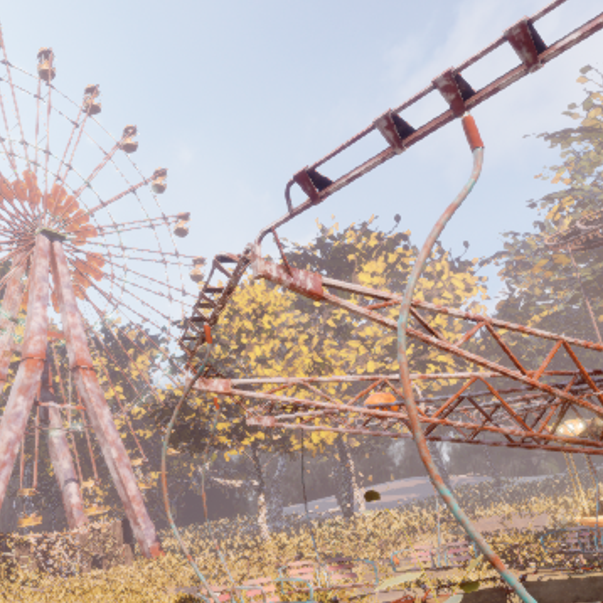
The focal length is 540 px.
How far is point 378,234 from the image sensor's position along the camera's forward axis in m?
57.2

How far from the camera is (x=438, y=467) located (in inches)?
2914

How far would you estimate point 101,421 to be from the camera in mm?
38388

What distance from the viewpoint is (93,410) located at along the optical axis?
3849 cm

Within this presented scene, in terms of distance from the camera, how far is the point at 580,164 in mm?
64584

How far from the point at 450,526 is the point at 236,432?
18.1 metres

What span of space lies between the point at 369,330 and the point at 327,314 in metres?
7.11

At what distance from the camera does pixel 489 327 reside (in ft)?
14.4

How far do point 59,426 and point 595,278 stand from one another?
50.2 m

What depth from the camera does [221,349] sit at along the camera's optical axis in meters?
37.2

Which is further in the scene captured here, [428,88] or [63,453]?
[63,453]

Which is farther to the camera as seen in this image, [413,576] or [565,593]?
[565,593]

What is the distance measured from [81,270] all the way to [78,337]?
33.9 ft

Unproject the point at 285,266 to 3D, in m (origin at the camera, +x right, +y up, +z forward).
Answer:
(-0.12, 0.19, 3.38)

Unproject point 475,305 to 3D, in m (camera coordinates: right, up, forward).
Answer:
(23.28, -1.26, 80.83)

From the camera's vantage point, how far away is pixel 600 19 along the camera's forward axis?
7.83 ft

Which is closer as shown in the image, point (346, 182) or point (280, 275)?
point (346, 182)

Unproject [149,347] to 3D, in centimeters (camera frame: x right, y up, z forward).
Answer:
(-2173, -674, 7319)

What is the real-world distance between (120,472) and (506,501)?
51.9 meters

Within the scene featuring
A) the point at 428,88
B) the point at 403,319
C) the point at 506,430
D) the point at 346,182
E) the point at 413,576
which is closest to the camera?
the point at 403,319

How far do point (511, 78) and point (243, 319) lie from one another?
3638cm

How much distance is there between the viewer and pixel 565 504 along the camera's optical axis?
41276 millimetres

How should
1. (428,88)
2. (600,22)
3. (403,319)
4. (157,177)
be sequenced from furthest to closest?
(157,177) → (428,88) → (600,22) → (403,319)
